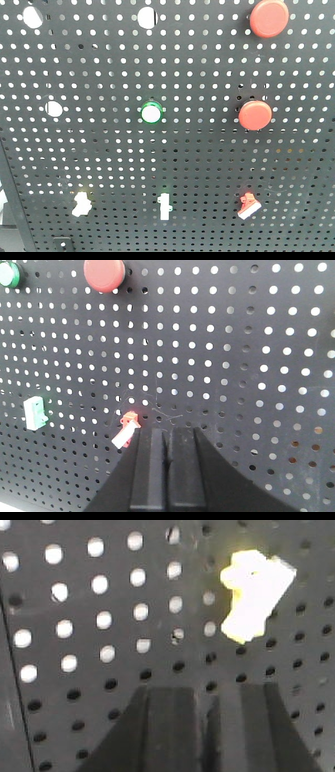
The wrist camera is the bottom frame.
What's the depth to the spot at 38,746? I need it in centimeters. 23.9cm
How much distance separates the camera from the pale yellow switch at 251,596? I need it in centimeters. 22.5cm
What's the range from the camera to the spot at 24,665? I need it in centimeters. 22.0cm
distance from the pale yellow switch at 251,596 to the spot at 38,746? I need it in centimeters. 10.9cm
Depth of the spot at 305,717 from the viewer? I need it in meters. 0.290m
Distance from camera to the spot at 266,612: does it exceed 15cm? Yes
